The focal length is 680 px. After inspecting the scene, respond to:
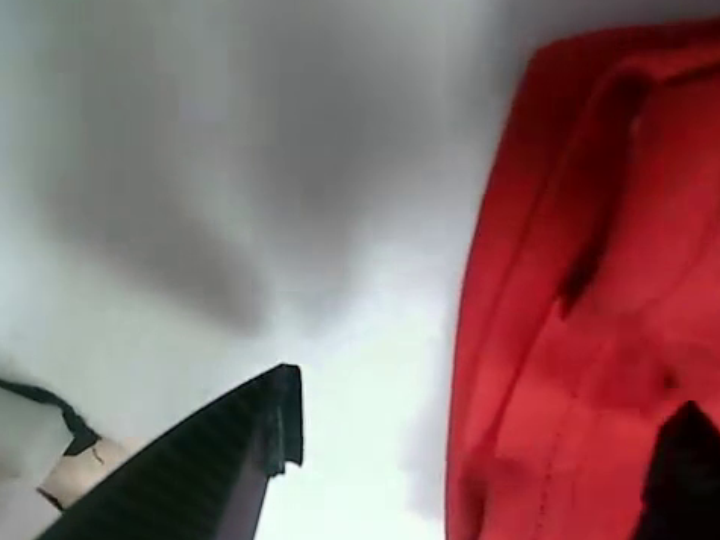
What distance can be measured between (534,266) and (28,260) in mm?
92

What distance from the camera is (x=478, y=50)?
0.099 m

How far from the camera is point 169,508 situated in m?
0.091

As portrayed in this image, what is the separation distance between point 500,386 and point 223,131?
0.221 ft

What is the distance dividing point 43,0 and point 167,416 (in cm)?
8.1

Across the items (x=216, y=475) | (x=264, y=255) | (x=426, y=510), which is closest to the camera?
(x=216, y=475)

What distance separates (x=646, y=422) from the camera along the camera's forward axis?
127mm

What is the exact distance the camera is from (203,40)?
10.4cm

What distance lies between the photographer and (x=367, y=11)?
9.9 centimetres

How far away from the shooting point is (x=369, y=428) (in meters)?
0.137

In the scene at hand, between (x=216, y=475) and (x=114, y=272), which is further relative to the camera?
(x=114, y=272)

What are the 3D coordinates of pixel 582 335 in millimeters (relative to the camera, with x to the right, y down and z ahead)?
(39, 12, 120)

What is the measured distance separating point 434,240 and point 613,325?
0.034 metres

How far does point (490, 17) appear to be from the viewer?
9.7cm

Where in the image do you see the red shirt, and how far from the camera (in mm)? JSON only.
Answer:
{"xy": [658, 231], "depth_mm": 107}

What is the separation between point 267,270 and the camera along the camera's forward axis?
0.122m

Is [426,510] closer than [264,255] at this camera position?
No

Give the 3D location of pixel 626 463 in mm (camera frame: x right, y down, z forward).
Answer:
(51, 37, 132)
